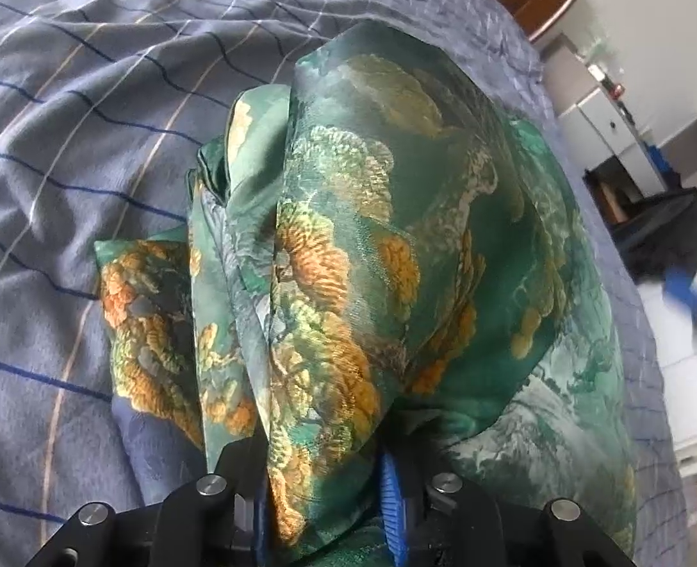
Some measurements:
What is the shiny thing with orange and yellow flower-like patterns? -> It is a piece of silky patterned fabric, possibly a garment.
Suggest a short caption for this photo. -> Gripper handling silky fabric in a bedroom
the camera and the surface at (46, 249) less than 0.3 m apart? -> yep
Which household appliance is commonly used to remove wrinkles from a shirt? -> An iron
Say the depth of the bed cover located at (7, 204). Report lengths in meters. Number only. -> 0.128
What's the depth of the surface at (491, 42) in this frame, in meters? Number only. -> 1.056
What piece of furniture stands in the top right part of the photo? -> A white unit with drawers
